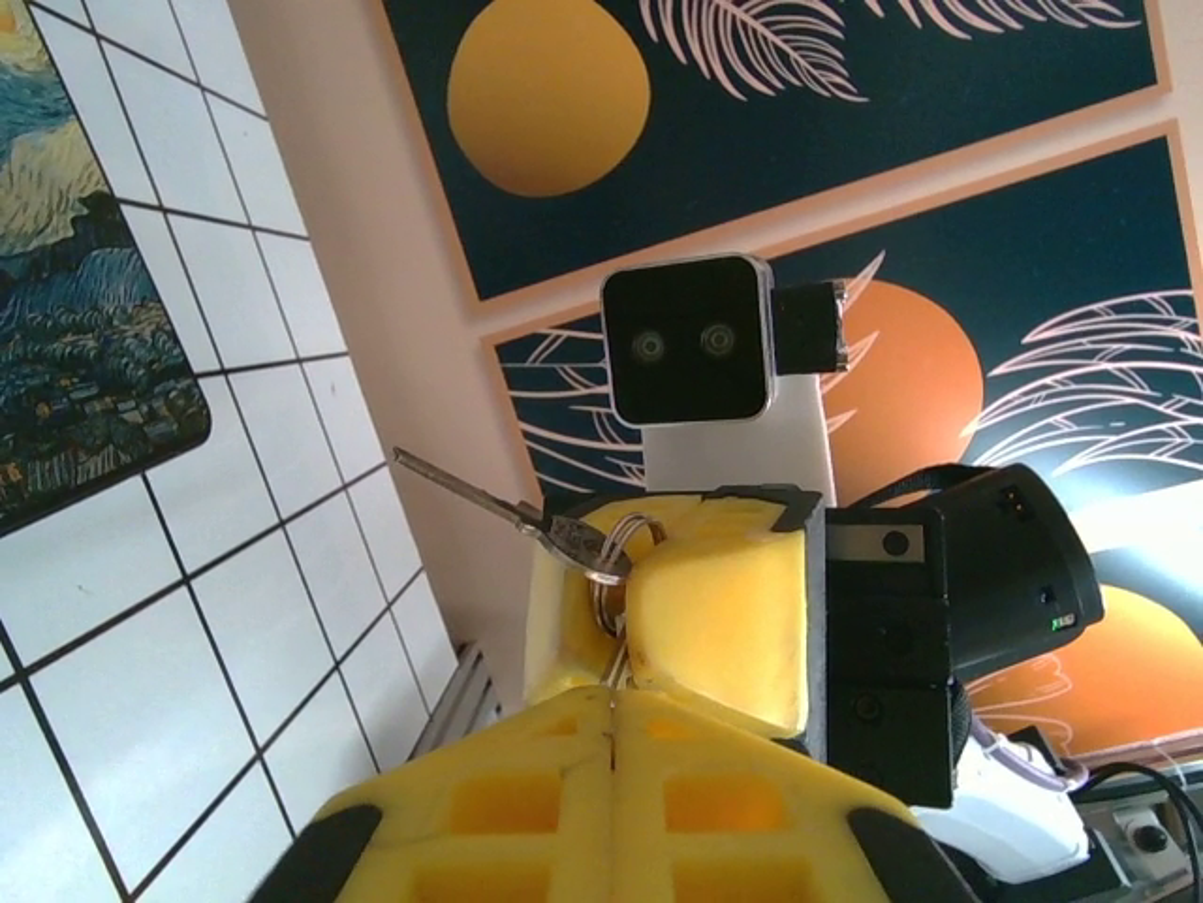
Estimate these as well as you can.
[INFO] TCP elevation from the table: 24.0 centimetres
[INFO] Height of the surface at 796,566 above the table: 27.1 centimetres
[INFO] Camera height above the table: 25.9 centimetres
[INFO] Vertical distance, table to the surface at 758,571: 26.4 centimetres
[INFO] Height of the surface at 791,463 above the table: 28.3 centimetres
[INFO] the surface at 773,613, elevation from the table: 26.5 centimetres
